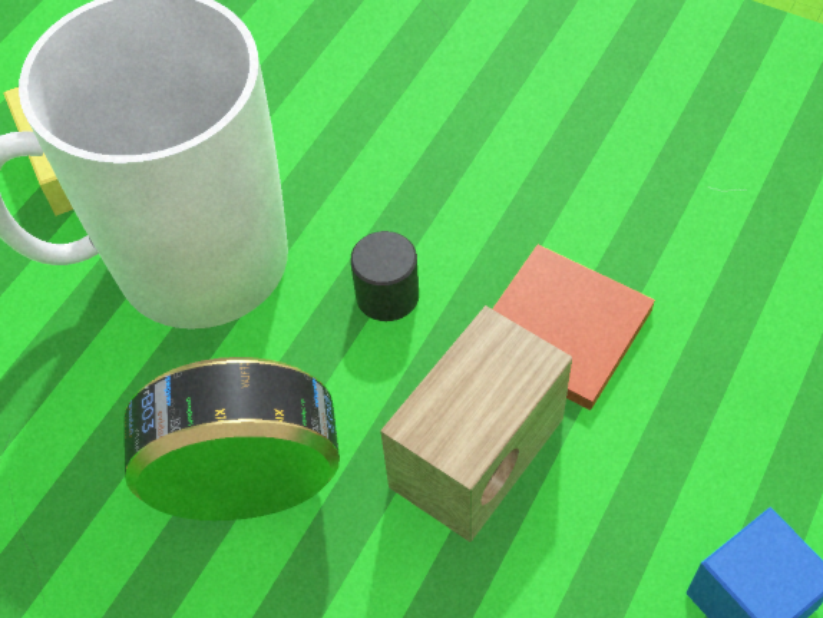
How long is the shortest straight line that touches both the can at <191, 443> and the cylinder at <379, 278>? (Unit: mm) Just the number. 65
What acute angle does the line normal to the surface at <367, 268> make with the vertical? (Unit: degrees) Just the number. 1
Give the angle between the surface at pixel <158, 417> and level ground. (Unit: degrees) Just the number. 31
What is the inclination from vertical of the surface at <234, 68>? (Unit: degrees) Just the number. 1
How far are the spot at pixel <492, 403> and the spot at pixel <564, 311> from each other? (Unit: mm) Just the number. 94
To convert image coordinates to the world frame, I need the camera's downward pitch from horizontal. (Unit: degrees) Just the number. 57
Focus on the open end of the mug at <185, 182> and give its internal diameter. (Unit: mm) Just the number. 89
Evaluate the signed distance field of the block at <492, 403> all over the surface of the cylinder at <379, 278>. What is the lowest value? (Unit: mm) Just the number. 47
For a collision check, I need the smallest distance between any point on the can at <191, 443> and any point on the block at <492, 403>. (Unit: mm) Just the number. 18
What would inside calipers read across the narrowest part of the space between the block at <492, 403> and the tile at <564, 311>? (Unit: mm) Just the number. 7
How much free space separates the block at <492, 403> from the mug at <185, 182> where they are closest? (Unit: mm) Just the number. 106
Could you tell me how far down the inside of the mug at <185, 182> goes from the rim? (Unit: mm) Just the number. 126
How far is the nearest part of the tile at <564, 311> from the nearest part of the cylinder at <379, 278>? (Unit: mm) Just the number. 35
